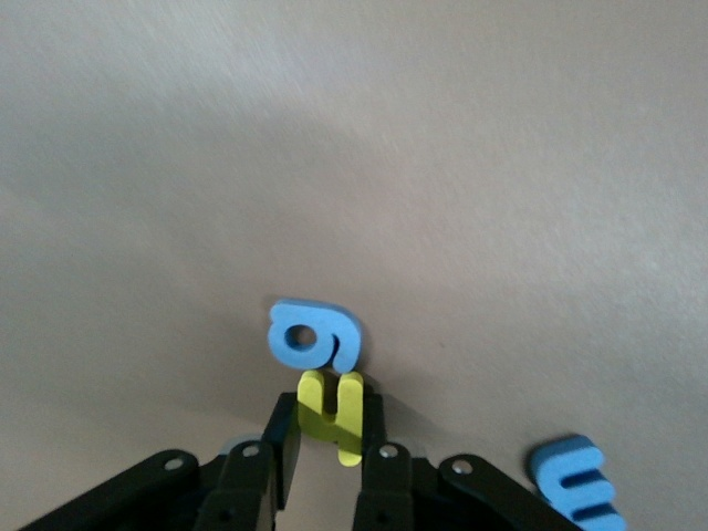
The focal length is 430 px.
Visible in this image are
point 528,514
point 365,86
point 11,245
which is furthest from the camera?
point 11,245

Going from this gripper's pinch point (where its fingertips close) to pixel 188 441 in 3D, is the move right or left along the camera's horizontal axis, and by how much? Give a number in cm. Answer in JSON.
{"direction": "left", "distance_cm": 5.7}

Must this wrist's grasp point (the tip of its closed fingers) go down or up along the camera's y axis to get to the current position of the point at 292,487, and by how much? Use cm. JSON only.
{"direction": "down", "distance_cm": 2.4}

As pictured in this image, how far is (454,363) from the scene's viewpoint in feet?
0.51

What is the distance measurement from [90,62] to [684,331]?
22.8 centimetres

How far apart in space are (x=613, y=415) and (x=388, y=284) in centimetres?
9.4

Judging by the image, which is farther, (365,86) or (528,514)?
(365,86)

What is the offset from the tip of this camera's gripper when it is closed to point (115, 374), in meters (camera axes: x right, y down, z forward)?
(-0.086, -0.021, 0.005)

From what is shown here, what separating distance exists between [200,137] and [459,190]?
0.304 feet

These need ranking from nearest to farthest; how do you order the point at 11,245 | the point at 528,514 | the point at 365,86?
the point at 528,514, the point at 365,86, the point at 11,245

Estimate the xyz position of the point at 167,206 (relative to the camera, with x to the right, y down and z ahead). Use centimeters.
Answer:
(-7.0, -2.3, 15.6)

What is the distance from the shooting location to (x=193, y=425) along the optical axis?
6.67 inches

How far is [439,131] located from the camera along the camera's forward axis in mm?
144

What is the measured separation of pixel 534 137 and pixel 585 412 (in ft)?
0.33

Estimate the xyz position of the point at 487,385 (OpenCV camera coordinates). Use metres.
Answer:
(0.047, 0.042, 0.156)

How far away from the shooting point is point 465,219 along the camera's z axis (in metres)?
0.15

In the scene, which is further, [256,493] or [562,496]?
[562,496]

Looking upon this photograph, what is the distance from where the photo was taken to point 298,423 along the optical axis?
0.15 metres

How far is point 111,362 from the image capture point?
0.552 ft

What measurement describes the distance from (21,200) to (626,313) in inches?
8.86

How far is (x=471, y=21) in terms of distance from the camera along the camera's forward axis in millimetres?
138

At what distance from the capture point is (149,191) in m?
0.16

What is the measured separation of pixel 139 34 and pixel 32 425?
6.30 inches

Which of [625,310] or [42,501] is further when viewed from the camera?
[42,501]

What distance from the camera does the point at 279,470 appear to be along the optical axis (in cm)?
12.7

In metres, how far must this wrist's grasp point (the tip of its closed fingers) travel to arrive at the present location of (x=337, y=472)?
0.02

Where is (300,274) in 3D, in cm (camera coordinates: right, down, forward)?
(-2.1, 0.2, 15.6)
